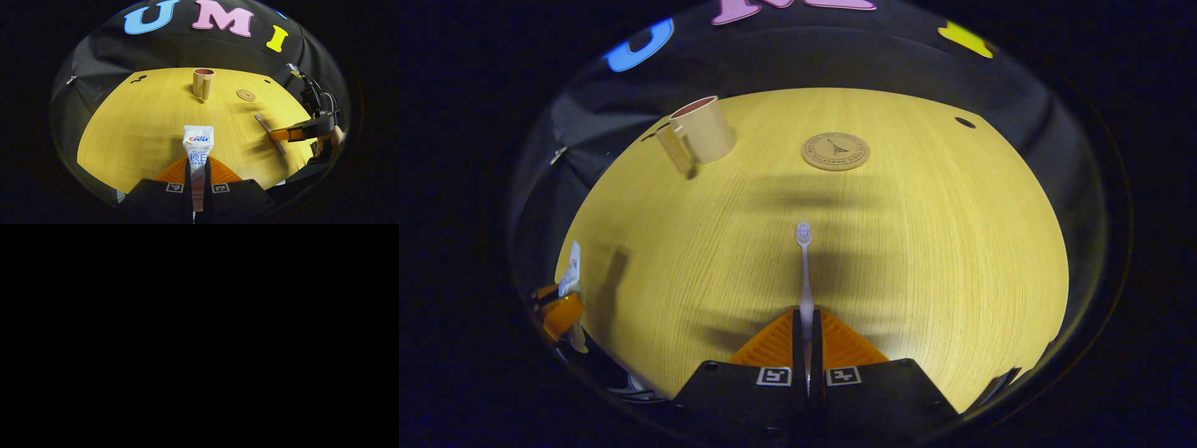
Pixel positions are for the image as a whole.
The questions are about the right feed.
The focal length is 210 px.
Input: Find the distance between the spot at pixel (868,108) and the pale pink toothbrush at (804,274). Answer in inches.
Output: ~14.9 inches
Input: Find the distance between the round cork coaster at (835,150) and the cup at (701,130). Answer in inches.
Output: ~7.4 inches
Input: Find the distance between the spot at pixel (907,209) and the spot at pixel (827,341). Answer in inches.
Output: ~6.5 inches
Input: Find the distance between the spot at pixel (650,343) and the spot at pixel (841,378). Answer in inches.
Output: ~8.4 inches
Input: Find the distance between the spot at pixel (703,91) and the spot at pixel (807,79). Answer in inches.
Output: ~12.8 inches
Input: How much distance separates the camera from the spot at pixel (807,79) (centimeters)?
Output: Somewhere near 38.9 centimeters.
